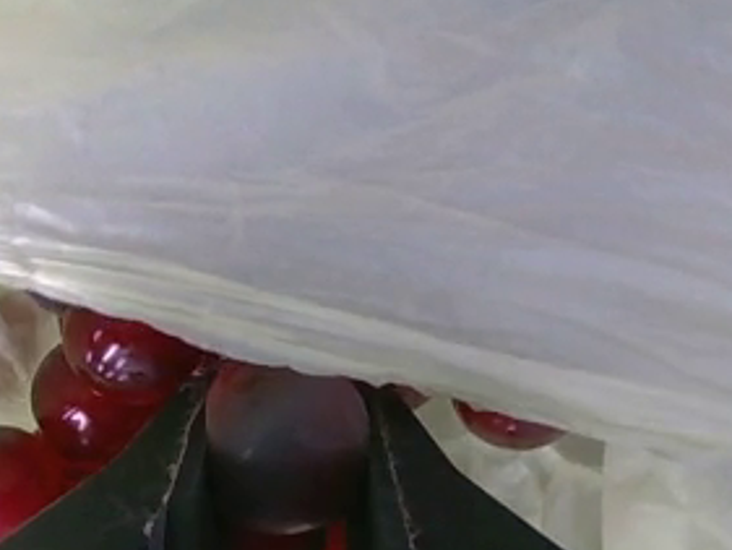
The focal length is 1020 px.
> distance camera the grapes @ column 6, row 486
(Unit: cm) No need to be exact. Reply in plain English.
The camera sees the grapes @ column 6, row 486 at a depth of 15 centimeters.
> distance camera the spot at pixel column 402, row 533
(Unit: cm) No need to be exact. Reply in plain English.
The camera sees the spot at pixel column 402, row 533 at a depth of 9 centimeters.
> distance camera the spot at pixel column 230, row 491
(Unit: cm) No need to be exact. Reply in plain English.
The camera sees the spot at pixel column 230, row 491 at a depth of 12 centimeters.
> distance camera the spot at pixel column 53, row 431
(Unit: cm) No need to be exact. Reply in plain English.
The camera sees the spot at pixel column 53, row 431 at a depth of 15 centimeters.
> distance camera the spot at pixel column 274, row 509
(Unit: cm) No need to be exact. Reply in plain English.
The camera sees the spot at pixel column 274, row 509 at a depth of 12 centimeters.
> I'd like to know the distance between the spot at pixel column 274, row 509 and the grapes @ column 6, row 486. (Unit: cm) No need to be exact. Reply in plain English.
A string stretched from the spot at pixel column 274, row 509 to the grapes @ column 6, row 486 would measure 5 centimeters.
